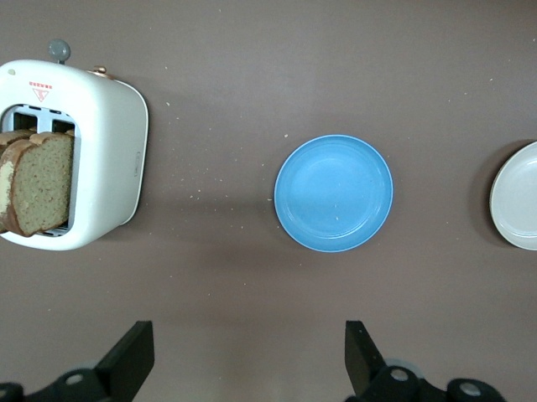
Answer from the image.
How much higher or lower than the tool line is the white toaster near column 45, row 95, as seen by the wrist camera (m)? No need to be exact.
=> Up 0.17 m.
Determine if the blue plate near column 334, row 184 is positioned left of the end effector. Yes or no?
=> No.
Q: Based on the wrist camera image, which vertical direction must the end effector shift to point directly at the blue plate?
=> Up.
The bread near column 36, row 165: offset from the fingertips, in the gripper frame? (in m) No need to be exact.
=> Left 0.23 m; up 0.09 m; forward 0.18 m.
